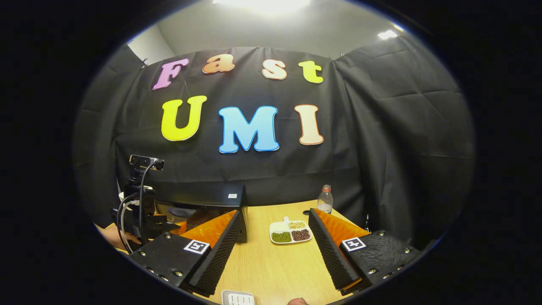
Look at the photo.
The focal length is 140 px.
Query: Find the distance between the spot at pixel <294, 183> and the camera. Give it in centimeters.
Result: 72.7 cm.
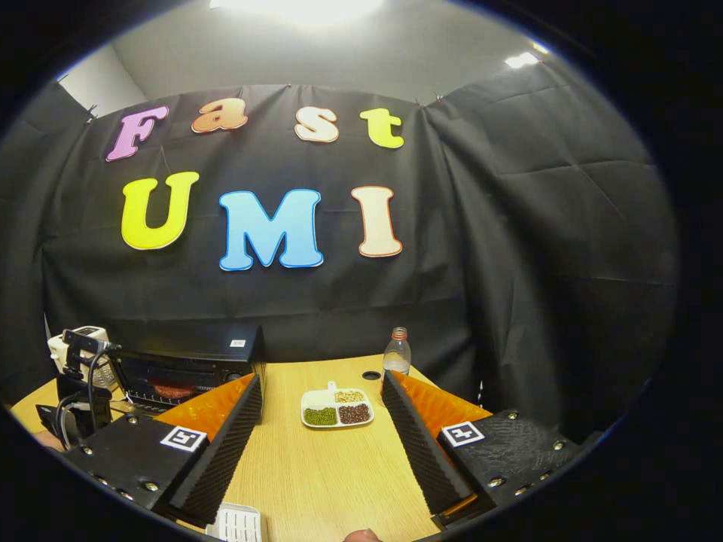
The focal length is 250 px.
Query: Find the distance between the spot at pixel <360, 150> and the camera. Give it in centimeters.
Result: 78.6 cm.
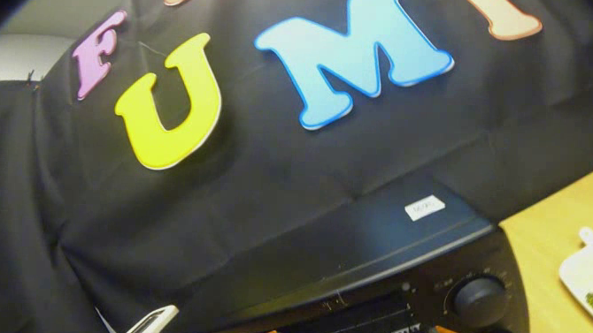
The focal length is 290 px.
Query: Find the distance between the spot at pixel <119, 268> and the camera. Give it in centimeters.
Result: 66.2 cm.
